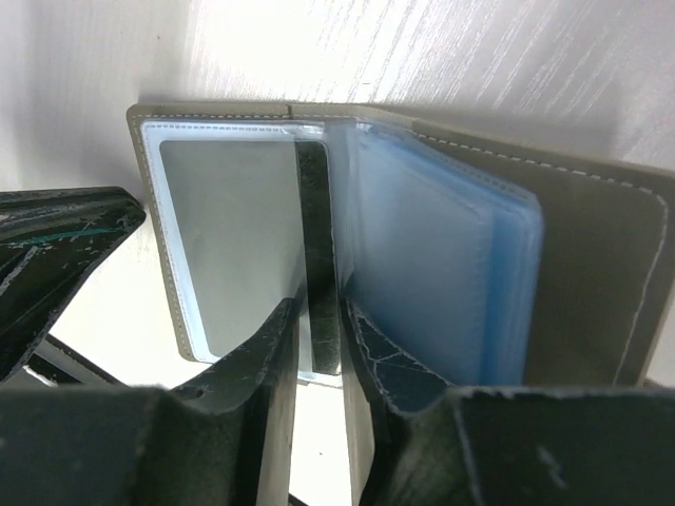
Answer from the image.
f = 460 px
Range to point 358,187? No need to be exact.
The photo places point 358,187 at a depth of 5 inches.
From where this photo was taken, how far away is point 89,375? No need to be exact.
Measured from the camera, point 89,375 is 10 inches away.
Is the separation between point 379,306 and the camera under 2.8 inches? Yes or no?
No
